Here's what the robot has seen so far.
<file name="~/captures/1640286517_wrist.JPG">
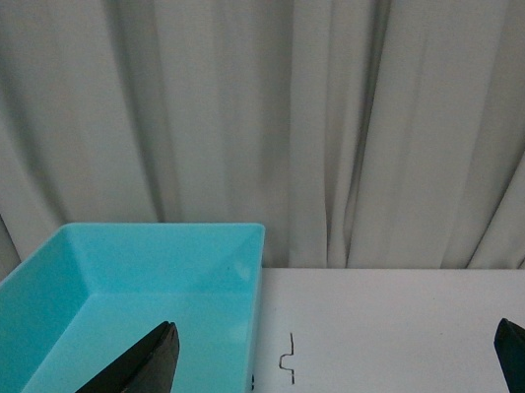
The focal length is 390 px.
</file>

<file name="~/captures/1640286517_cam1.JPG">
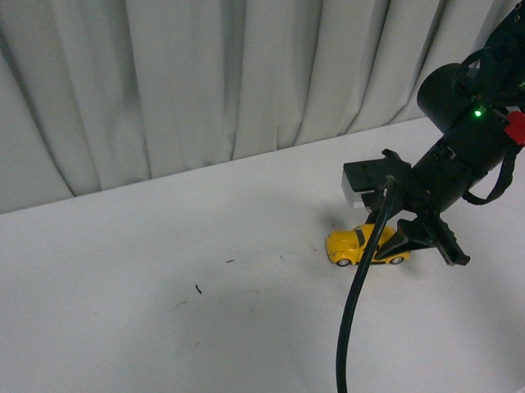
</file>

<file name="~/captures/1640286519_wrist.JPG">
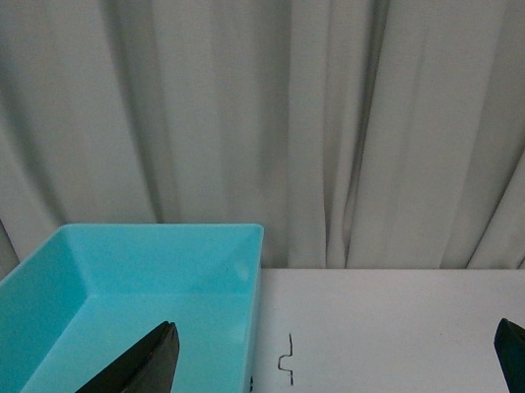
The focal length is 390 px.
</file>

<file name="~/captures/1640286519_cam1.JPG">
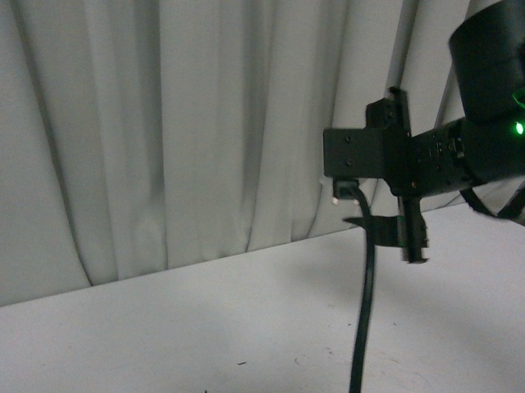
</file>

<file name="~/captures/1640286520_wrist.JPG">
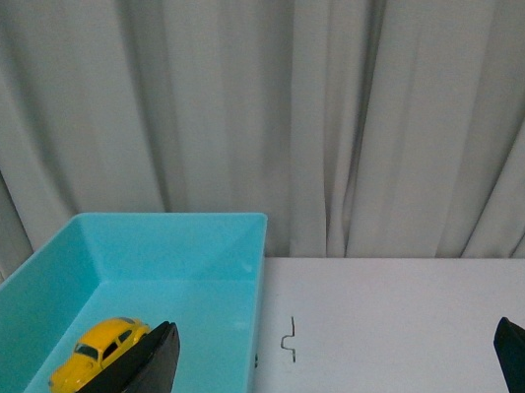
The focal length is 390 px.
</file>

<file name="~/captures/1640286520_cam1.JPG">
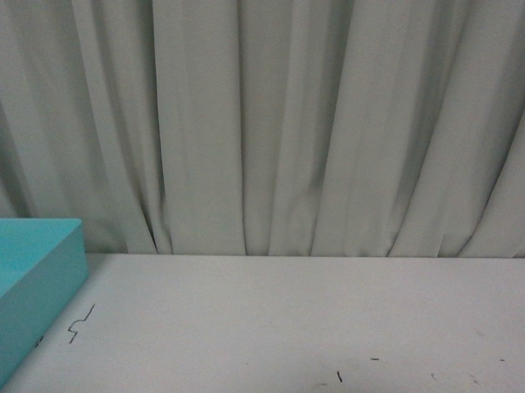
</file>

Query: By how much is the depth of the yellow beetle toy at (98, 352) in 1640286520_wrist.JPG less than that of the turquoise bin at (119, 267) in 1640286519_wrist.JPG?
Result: 12.7 cm.
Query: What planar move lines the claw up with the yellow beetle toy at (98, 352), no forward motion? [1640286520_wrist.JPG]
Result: Left 19.0 cm / down 19.9 cm.
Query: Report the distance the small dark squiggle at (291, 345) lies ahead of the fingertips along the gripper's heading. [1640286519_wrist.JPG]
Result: Approximately 24.9 cm.
